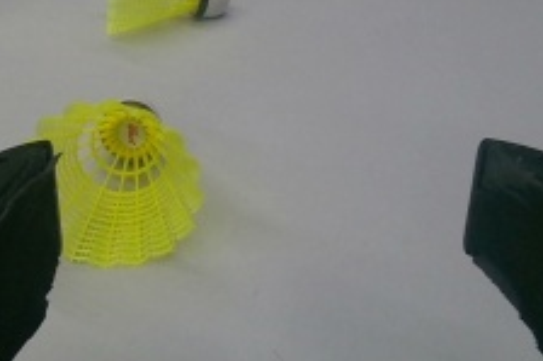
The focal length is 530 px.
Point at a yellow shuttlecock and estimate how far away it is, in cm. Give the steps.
Position in the image: (129, 197)
Edges: (106, 102), (142, 261)
Apparent size = √((142 - 106)² + (261 - 102)²) = 163 px
Physical size ≈ 6.4 cm
Distance = focal length · physical size / apparent size = 530 · 6.4 / 163 = 20.8 cm
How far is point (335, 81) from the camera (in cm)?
28.9
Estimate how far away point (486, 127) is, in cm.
25.2
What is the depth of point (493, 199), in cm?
8.9
